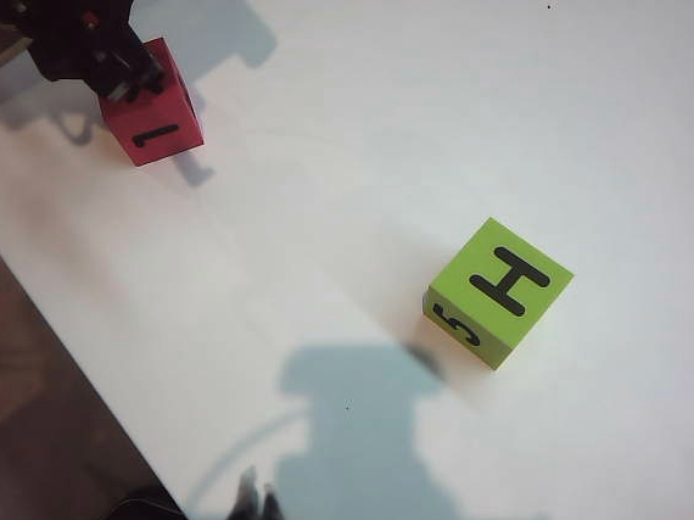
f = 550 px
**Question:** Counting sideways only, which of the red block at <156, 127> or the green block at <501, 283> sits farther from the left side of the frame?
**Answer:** the green block

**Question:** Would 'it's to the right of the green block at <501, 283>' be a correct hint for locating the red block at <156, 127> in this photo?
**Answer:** no

